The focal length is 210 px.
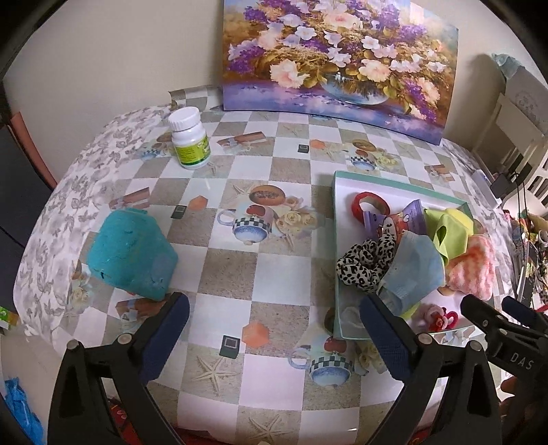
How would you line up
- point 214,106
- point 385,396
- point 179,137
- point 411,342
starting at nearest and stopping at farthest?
1. point 411,342
2. point 385,396
3. point 179,137
4. point 214,106

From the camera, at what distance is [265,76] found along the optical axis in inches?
14.74

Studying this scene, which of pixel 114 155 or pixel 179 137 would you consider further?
pixel 114 155

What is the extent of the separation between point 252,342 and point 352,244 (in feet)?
0.57

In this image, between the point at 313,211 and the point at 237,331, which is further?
the point at 313,211

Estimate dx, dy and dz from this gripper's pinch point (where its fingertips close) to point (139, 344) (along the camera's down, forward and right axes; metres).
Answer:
(0.007, -0.070, -0.051)

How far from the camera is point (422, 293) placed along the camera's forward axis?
0.16 metres

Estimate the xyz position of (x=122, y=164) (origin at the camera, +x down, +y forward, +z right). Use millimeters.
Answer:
(-155, 356, -331)

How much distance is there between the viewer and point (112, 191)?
0.32m

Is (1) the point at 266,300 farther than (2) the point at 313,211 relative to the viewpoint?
No

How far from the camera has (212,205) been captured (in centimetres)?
29.5

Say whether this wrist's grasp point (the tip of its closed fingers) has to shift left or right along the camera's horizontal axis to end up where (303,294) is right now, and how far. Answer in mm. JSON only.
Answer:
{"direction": "right", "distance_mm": 36}

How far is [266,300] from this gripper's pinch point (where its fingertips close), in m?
0.11

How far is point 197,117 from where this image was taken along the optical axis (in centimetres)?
26.2

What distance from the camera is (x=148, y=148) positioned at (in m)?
0.38

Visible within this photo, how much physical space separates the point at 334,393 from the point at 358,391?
0.03m

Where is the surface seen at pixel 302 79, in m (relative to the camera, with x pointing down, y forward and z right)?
(-0.347, 0.372, 0.066)

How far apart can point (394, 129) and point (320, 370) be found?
0.53 metres

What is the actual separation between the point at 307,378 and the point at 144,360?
0.608 ft

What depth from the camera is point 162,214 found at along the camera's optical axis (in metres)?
0.29

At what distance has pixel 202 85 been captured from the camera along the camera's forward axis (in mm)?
467

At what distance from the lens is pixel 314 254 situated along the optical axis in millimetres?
257

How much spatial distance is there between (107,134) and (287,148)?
57.5 cm

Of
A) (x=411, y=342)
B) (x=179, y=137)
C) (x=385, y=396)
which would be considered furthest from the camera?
(x=179, y=137)

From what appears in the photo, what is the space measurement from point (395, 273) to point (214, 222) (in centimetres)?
23.2

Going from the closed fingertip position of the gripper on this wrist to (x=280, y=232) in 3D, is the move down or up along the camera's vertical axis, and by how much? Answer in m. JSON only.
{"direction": "up", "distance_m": 0.038}

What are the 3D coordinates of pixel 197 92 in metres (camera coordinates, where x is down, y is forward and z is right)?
(-0.383, 0.442, -0.203)
